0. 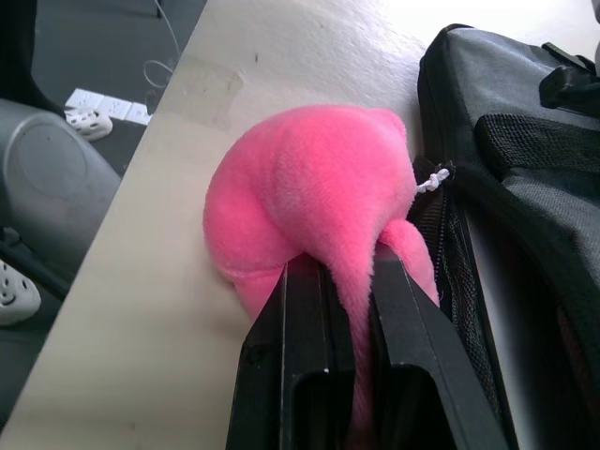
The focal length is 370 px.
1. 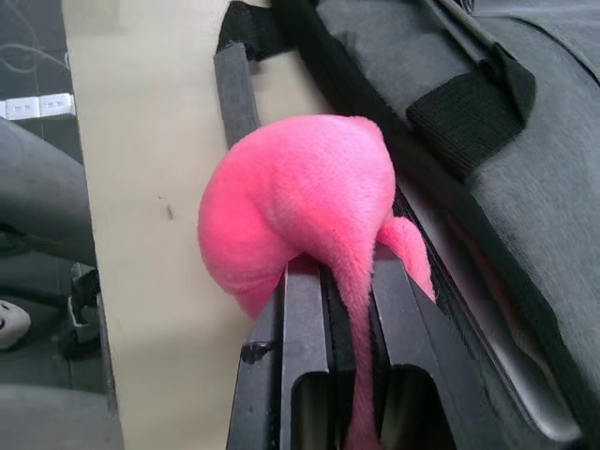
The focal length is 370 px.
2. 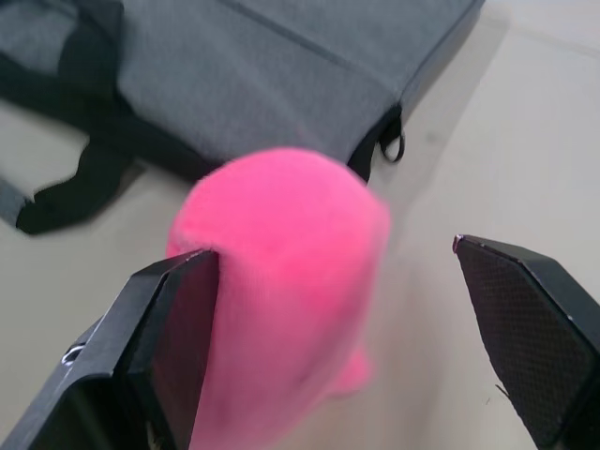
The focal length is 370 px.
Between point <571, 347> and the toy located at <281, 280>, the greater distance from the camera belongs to the toy located at <281, 280>.
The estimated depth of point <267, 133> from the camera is 163 millimetres.
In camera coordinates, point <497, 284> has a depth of 81 millimetres.
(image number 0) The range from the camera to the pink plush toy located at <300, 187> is 76 millimetres.
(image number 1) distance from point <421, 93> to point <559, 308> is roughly 92 millimetres
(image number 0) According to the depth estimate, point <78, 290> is 112 millimetres from the camera.
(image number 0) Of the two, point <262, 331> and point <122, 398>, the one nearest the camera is point <262, 331>.
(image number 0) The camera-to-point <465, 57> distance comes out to 176 millimetres.
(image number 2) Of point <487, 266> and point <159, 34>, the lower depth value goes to point <487, 266>.
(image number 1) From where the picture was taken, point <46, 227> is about 383 millimetres away.
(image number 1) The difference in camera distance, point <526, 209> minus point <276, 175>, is 38 millimetres.
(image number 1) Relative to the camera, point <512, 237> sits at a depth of 120 millimetres.
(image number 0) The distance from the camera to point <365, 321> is 64 millimetres.
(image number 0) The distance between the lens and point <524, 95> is 167 millimetres.
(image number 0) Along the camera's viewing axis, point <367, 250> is 70 millimetres out.
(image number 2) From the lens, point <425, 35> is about 211 millimetres away.
